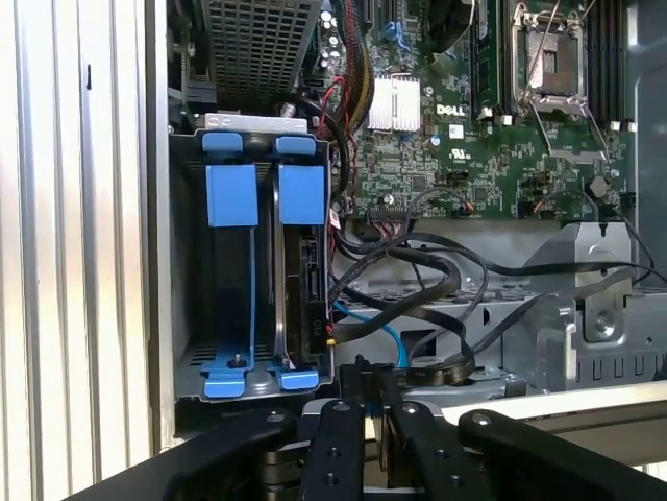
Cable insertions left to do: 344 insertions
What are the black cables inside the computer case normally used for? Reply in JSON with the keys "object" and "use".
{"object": "black cables", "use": "carrying power or data between parts of the computer"}
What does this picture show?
It shows the inside of an opened desktop computer, with a circuit board, cables and drive bays, and a black gripper reaching in from the bottom edge.
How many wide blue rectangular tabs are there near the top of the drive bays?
Two wide tabs
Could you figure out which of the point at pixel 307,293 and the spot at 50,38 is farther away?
the spot at 50,38
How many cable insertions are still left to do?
There are 344 insertions left to do.
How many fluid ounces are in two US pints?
Two US pints equal 32 US fluid ounces.
